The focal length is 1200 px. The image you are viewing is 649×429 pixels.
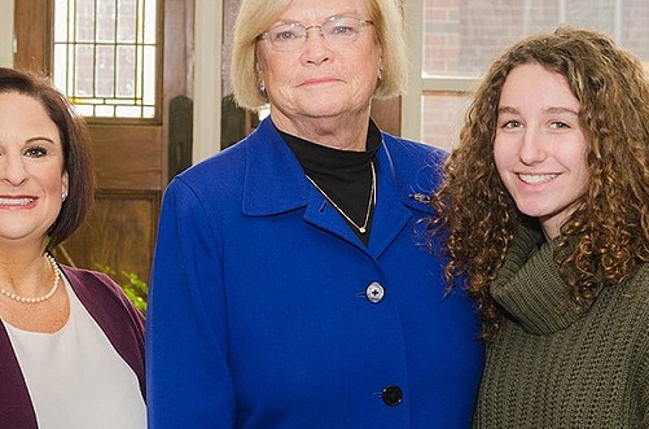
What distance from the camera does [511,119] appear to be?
199cm

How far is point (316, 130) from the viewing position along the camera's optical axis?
2.09 meters

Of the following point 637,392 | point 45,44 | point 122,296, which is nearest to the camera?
point 637,392

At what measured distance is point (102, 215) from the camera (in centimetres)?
495

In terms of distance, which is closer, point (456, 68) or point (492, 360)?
point (492, 360)

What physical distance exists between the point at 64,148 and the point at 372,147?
0.57 metres

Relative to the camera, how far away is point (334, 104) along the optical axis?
6.65 ft

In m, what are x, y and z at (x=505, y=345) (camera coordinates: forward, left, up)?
(2.05, -0.31, -0.22)

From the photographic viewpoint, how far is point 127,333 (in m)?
2.28

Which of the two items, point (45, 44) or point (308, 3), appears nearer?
point (308, 3)

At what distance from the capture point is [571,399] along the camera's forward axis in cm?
189

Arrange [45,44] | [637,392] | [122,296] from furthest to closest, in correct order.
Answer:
1. [45,44]
2. [122,296]
3. [637,392]

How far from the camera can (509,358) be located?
6.65 feet

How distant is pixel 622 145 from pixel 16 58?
3.51m

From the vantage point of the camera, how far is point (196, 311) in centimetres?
193

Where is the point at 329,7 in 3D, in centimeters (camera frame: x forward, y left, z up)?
(202, -1, 35)

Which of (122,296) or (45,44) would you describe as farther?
(45,44)

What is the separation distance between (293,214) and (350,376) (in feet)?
0.94

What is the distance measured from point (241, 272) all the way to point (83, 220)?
47 cm

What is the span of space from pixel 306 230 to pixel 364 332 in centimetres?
20

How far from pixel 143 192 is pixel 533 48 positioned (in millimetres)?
3166

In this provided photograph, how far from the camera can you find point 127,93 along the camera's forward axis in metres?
4.96

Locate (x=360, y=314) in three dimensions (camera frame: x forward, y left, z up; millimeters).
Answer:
(1981, -60, -164)
